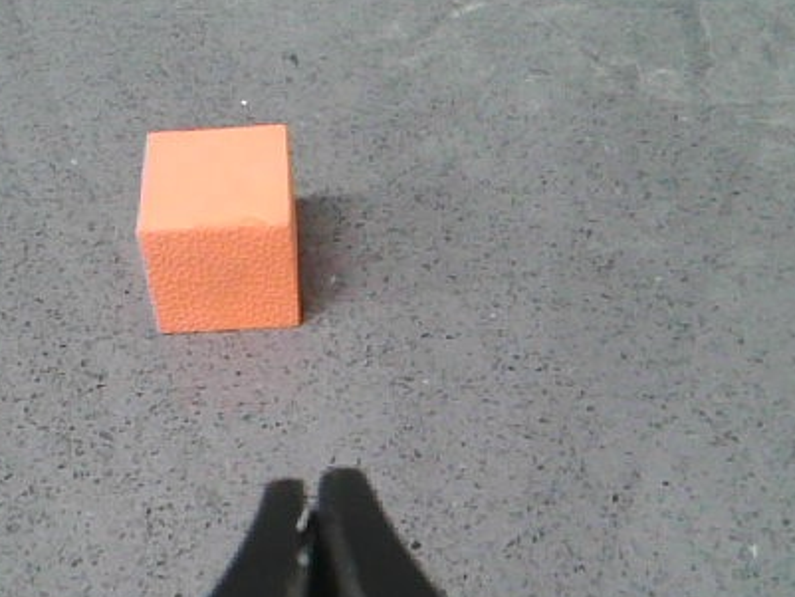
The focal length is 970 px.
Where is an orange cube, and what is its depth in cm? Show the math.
Pixel: (215, 205)
Edge pixels: (211, 130), (222, 330)
Size in pixels = sqrt((222 - 211)^2 + (330 - 130)^2) = 200 px
Real size ≈ 8.3 cm
Depth = focal length * real size / size in pixels = 970 * 8.3 / 200 = 40.3 cm
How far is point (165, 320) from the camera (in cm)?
40.5
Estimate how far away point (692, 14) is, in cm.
55.4
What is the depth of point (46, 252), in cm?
45.0
